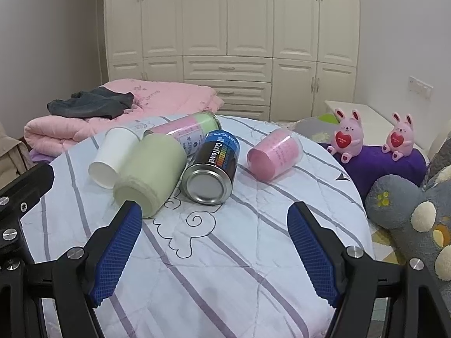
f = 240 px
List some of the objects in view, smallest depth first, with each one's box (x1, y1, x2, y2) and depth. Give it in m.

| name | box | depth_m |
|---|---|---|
| light green cylinder | [113, 133, 186, 218] | 0.269 |
| black metal can | [181, 130, 240, 205] | 0.287 |
| pink plastic cup | [247, 128, 304, 182] | 0.342 |
| white paper cup | [88, 127, 139, 189] | 0.350 |
| pink rabbit toy | [382, 113, 414, 161] | 0.648 |
| pink rabbit toy | [327, 109, 363, 163] | 0.659 |
| purple cushion | [342, 146, 427, 201] | 0.662 |
| pink quilt | [24, 79, 224, 157] | 1.030 |
| dark gray clothing | [47, 86, 134, 119] | 1.106 |

